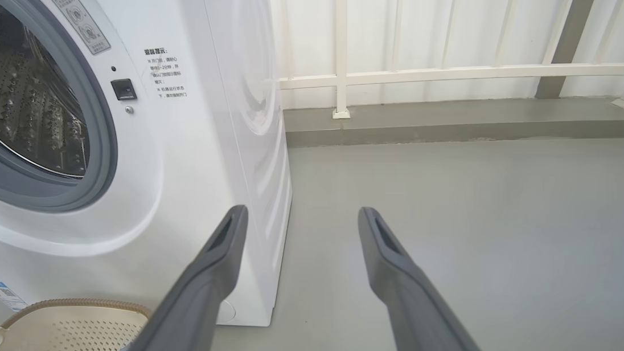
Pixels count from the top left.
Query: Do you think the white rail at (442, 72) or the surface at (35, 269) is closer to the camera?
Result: The surface at (35, 269)
